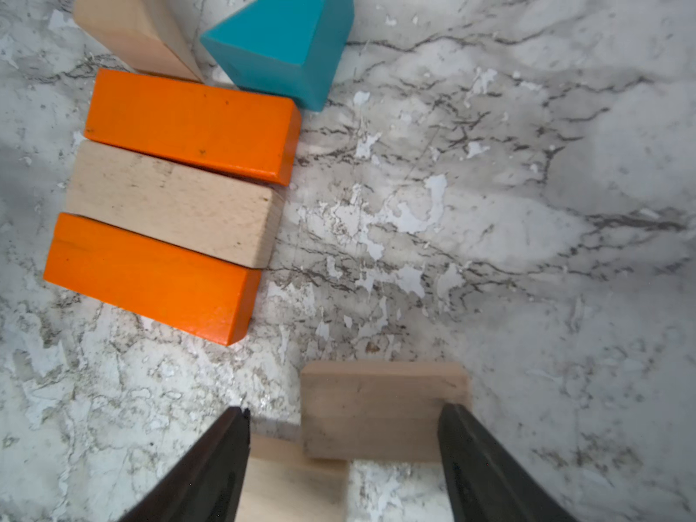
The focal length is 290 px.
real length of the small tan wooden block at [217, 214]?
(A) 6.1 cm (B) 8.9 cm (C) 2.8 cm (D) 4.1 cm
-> B
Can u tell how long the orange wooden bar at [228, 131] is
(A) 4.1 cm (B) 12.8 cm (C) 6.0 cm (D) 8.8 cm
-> D
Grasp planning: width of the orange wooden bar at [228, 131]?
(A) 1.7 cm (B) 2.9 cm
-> B
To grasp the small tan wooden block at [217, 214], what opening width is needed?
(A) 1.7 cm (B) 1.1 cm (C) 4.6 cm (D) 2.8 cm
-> D
